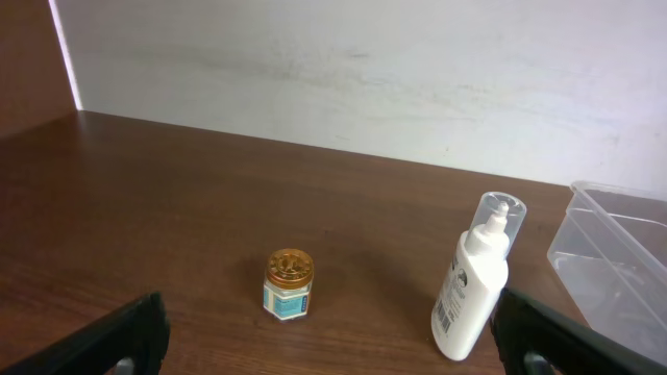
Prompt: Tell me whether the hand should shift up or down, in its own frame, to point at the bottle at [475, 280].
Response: down

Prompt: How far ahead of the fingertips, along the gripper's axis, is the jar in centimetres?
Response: 15.0

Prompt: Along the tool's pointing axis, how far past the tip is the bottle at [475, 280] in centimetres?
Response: 10.9

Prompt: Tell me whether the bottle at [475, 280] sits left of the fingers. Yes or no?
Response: no

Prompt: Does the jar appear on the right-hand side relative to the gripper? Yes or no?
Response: no

